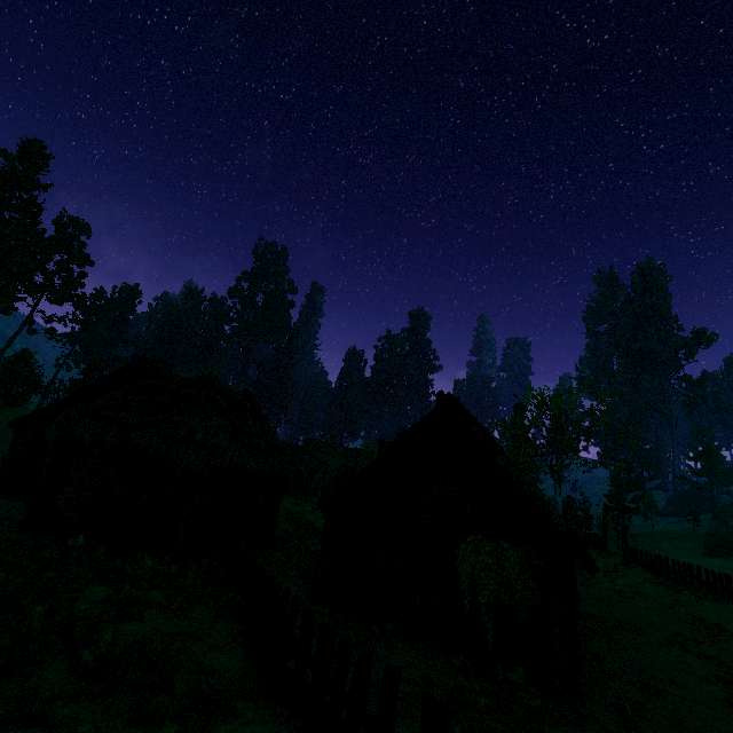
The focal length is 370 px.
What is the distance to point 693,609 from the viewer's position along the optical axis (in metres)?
17.8

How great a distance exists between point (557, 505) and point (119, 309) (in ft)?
274

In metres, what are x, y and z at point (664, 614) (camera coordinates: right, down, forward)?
(14.68, 12.20, 18.03)

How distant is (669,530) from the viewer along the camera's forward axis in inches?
2217

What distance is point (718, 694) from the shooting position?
1131cm

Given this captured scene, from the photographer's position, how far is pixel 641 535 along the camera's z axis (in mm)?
55188

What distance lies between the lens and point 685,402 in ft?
262

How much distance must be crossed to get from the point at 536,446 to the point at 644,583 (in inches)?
668

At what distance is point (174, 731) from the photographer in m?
4.21

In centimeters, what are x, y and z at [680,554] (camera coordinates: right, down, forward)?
(3343, 2003, 3897)

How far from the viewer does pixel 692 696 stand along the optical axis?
35.6 ft

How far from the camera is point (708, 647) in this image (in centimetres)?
1512

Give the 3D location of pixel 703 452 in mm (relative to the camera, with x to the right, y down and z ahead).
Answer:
(61776, 15837, 67125)

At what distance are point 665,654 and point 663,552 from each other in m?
35.1

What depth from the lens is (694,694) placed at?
11.0 metres

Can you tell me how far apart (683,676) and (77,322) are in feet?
277
